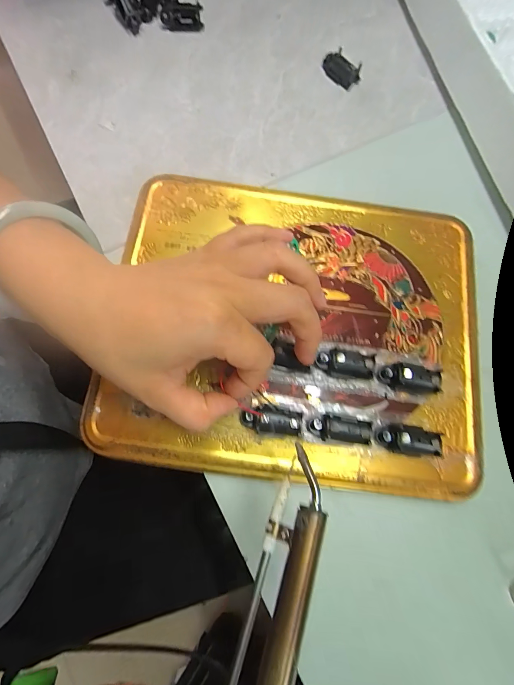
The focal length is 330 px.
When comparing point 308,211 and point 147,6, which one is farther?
point 147,6

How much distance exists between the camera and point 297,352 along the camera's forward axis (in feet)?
0.592

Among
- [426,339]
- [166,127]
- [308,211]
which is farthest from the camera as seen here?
[166,127]

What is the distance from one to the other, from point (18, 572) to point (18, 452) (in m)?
0.098

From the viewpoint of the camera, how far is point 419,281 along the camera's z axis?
0.735 feet

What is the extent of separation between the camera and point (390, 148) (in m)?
0.268

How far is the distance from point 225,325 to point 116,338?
0.160 ft

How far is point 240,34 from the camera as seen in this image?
0.298 meters

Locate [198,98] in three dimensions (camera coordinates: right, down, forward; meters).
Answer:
(-0.048, -0.202, 0.276)

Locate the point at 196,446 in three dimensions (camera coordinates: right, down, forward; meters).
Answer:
(-0.035, 0.060, 0.193)

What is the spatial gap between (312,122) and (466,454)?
0.892 ft

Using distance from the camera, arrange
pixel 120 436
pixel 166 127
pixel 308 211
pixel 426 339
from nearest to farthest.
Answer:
pixel 120 436 < pixel 426 339 < pixel 308 211 < pixel 166 127

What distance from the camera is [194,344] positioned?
142 mm

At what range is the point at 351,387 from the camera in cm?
20.3

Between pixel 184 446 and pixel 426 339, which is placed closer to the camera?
pixel 184 446

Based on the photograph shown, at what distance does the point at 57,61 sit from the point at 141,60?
0.071 metres

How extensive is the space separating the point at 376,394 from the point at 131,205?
0.713ft

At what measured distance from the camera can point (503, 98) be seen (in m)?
0.233

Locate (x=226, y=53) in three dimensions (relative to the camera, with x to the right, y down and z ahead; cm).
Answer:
(-2.7, -25.4, 29.2)

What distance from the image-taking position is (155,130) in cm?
26.5

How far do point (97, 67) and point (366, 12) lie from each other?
24.7 centimetres

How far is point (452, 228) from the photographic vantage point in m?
0.235

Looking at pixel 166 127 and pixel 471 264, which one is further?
pixel 166 127
